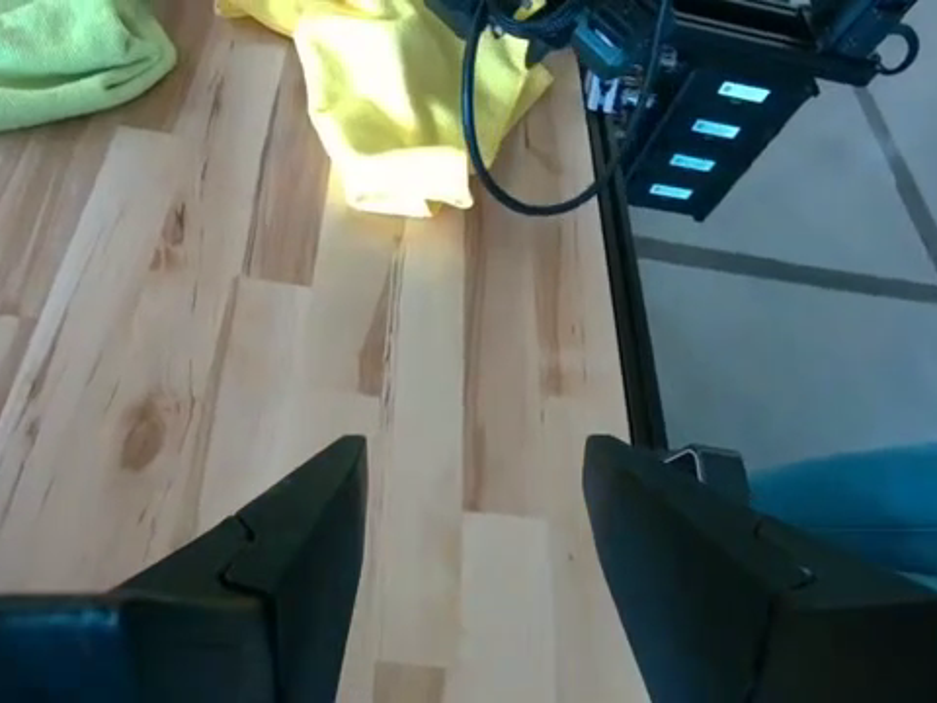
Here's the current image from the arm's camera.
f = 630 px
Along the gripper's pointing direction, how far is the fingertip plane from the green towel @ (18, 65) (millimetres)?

309

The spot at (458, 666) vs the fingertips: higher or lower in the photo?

lower

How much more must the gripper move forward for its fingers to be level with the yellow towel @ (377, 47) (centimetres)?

34.9

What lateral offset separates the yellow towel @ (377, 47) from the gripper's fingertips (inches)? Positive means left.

1.7

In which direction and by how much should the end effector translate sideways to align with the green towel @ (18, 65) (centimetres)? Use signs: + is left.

25.3

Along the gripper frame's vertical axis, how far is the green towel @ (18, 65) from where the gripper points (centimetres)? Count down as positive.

-9.1

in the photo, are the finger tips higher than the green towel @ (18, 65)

no

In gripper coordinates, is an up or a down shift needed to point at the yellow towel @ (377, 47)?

up

